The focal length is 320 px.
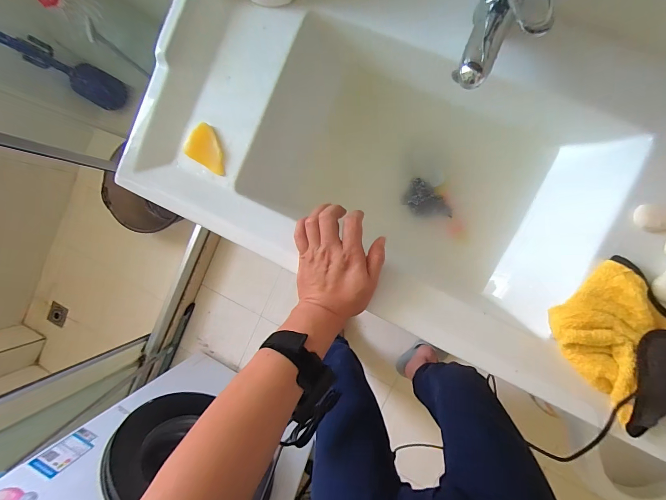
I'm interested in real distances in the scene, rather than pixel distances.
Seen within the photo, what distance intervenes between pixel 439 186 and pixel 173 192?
412 millimetres

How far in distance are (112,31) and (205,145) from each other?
981 mm

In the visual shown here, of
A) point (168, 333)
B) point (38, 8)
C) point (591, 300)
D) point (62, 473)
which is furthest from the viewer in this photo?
point (168, 333)

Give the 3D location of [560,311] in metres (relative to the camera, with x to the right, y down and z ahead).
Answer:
(0.269, 0.073, 0.383)

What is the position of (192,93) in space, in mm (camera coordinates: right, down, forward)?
(-211, -235, 471)

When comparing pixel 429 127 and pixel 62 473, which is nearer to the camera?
pixel 429 127

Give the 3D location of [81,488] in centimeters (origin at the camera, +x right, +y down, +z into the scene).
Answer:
(-62.3, 58.9, 79.2)

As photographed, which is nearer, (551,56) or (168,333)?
(551,56)

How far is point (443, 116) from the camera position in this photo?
487 mm

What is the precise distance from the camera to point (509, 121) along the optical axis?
456 mm

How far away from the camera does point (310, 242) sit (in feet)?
1.32

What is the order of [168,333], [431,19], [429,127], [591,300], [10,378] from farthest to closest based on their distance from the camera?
[10,378] → [168,333] → [429,127] → [431,19] → [591,300]

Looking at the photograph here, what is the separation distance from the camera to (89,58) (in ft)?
3.65

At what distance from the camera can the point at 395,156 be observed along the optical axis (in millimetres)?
520

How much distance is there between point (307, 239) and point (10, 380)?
7.159ft

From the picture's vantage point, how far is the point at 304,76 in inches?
18.24

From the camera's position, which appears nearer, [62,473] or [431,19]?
[431,19]

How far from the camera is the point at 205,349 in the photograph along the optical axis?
55.80 inches

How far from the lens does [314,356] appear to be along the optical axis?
0.35m

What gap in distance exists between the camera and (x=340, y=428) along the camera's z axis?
0.60m

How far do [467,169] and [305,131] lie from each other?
0.852 feet

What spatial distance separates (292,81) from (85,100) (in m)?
1.22

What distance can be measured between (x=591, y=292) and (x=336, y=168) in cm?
37.3
